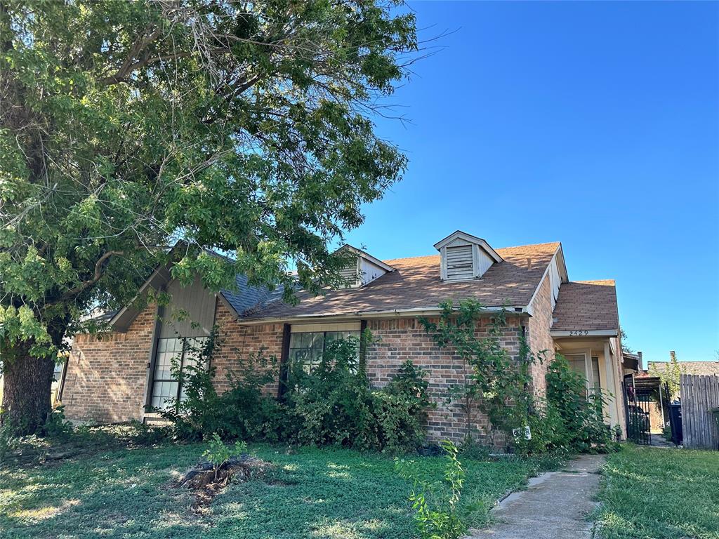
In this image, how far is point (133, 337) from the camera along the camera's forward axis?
13859 millimetres

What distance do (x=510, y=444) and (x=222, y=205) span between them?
6509mm

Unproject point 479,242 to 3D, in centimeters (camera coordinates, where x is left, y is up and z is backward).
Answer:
(-293, 66, -1091)

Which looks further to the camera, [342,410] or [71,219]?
[342,410]

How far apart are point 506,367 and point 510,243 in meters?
6.63

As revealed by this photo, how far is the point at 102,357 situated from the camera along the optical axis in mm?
14320

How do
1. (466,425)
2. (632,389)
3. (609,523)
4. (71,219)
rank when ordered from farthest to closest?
(632,389) → (466,425) → (71,219) → (609,523)

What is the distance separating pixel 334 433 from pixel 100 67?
7.97 metres

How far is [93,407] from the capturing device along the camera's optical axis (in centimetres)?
1418

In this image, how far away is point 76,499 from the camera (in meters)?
5.28

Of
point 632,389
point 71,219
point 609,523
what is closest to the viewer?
point 609,523

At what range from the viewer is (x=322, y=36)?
7973mm

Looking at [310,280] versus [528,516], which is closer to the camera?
[528,516]

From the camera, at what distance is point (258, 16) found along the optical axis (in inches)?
317

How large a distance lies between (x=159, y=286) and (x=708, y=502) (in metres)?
13.1

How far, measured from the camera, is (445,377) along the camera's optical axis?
9047 mm

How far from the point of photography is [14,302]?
8383 millimetres

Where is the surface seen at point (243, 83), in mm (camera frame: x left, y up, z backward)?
(2413, 3880, -9367)

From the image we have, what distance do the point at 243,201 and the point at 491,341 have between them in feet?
17.5

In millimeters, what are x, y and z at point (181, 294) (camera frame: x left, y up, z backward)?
(5238, -734, -13195)

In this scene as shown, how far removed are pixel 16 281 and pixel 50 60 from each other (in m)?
3.04

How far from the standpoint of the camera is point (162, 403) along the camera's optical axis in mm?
12930
